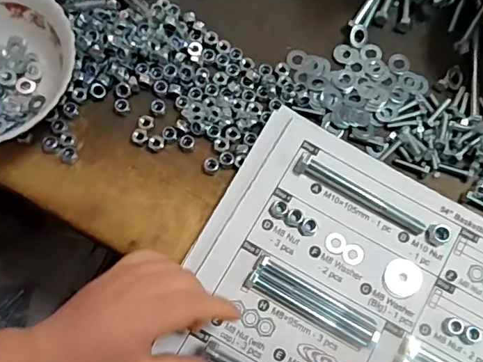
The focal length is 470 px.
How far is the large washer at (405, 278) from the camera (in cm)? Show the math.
Opposite edges: (382, 278), (423, 278)
Actual size ≈ 3.1 cm
Size in the image = 423 - 382 = 41 px
Distance from the camera = focal length · actual size / size in the image = 470 · 3.1 / 41 = 35.5 cm
